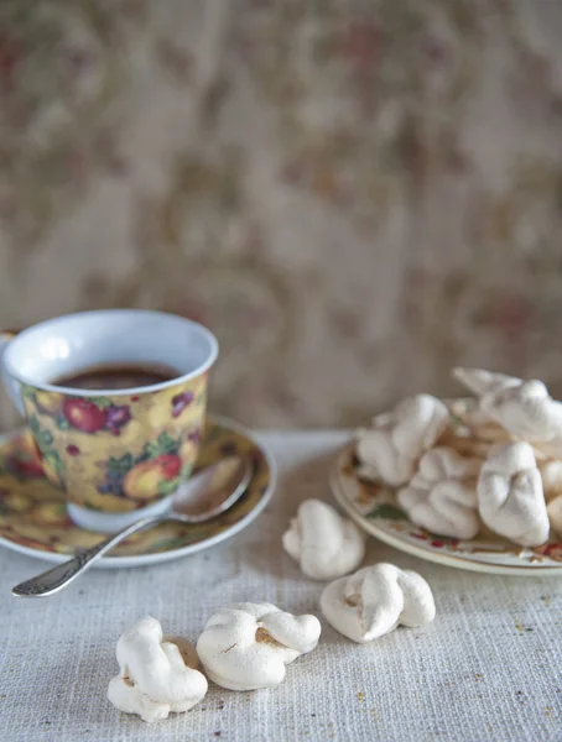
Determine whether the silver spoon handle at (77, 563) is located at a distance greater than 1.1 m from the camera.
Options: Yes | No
No
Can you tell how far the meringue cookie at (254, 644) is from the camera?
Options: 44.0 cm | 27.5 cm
44.0 cm
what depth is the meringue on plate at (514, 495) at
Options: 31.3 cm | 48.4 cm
48.4 cm
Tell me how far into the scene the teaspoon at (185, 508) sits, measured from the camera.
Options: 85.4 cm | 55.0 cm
55.0 cm
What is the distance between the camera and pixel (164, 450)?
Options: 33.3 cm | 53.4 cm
53.4 cm
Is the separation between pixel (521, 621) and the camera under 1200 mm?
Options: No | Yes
Yes
